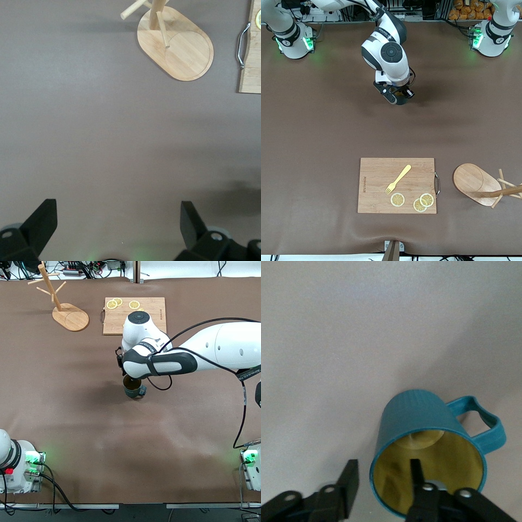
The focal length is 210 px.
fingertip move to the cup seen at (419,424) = 0.025 m right, 0.040 m up, 0.017 m back.
